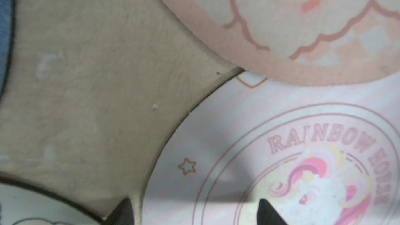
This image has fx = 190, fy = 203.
My fingers reach the pink Rainbow Horse coaster located at [305, 160] once I move 53 mm right, 18 mm up and 14 mm forward.
